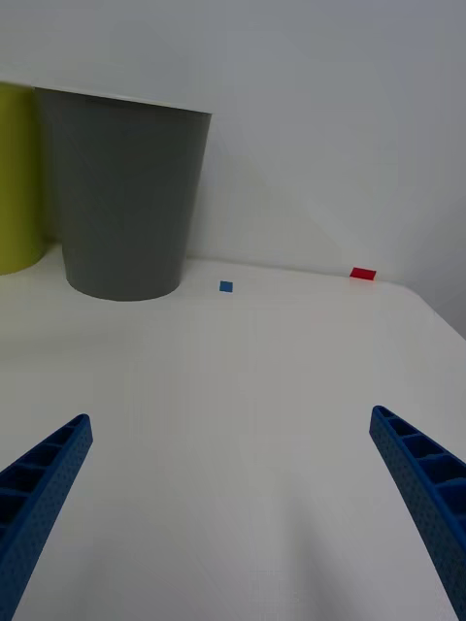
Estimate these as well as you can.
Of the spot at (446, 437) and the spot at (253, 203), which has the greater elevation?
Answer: The spot at (253, 203)
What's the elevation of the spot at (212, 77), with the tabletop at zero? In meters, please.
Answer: 0.276 m
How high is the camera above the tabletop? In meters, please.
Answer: 0.225 m
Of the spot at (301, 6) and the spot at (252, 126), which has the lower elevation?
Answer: The spot at (252, 126)
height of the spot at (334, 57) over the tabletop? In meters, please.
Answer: 0.324 m
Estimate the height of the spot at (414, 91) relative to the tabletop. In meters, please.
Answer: 0.300 m
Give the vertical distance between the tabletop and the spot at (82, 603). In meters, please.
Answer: 0.000 m
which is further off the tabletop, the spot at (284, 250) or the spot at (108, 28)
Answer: The spot at (108, 28)
